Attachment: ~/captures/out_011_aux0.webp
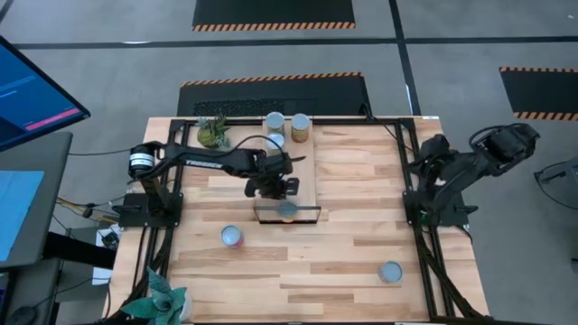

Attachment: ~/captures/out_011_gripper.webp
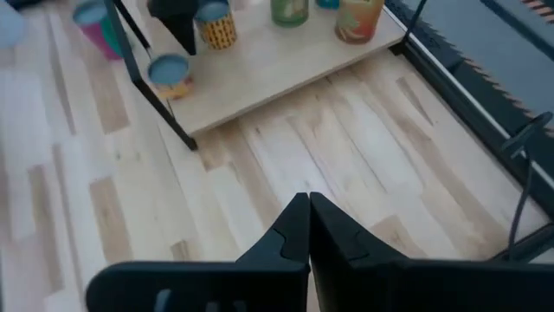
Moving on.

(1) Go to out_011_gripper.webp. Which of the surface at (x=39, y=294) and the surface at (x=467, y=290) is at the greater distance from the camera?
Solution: the surface at (x=39, y=294)
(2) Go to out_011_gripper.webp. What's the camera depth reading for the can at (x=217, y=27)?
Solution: 43.8 centimetres
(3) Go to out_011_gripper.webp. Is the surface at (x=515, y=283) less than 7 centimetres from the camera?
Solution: yes
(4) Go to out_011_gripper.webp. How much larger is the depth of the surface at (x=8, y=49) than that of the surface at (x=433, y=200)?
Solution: 16.3 centimetres
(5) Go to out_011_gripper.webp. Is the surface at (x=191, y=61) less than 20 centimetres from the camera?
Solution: no
